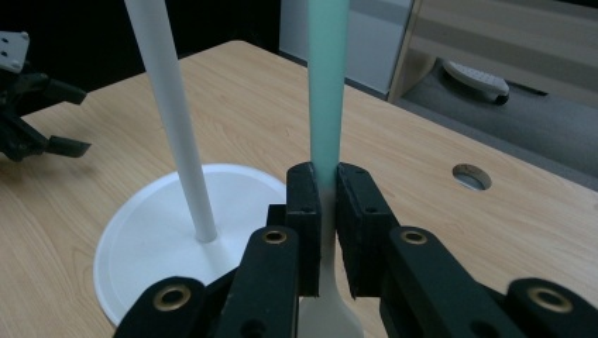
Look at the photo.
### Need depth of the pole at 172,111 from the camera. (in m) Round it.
0.20 metres

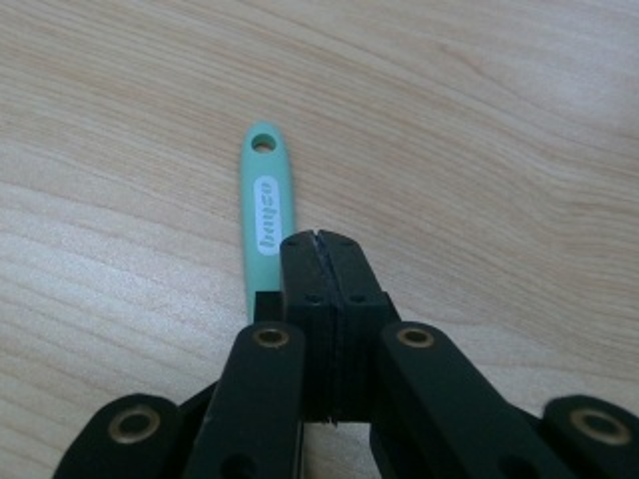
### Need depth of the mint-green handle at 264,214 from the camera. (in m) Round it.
0.11 metres

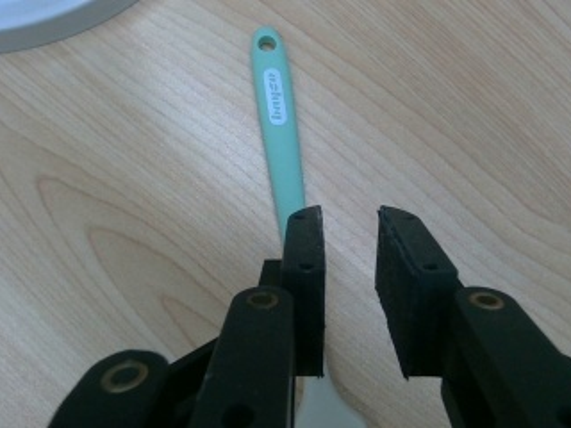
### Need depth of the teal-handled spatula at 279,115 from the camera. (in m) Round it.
0.16 metres

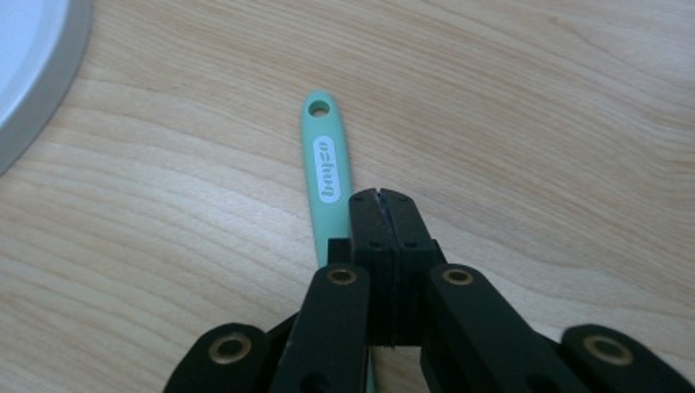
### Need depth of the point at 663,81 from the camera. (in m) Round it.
0.13 metres

